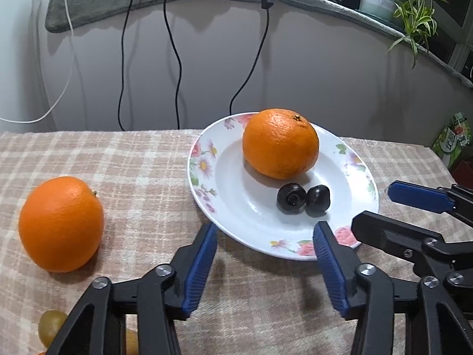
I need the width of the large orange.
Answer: To fit around the large orange, the fingers should spread 72 mm.
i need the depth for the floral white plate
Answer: The distance from the camera to the floral white plate is 173 mm.
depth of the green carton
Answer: Seen from the camera, the green carton lies at a depth of 587 mm.
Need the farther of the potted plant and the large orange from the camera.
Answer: Between the large orange and the potted plant, the one that lies farther from the camera is the potted plant.
